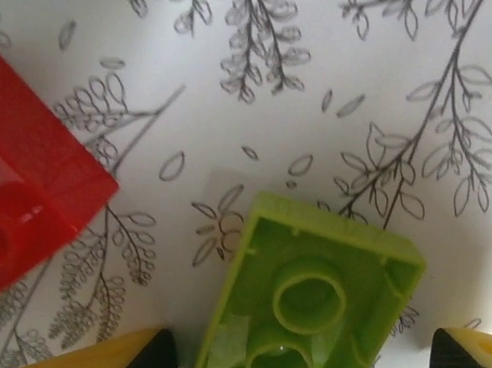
Q: To centre the red lego at <25, 187> in the photo, should the camera be panned right or left?
A: Left
Q: To drag a cursor across this photo from the red lego at <25, 187> to the green brick at <319, 286>, which way would you move the mouse, left or right?
A: Right
Q: If a level laser beam moves upward across the image from its bottom, which of the green brick at <319, 286> or the red lego at <25, 187> does it cross first?
A: The green brick
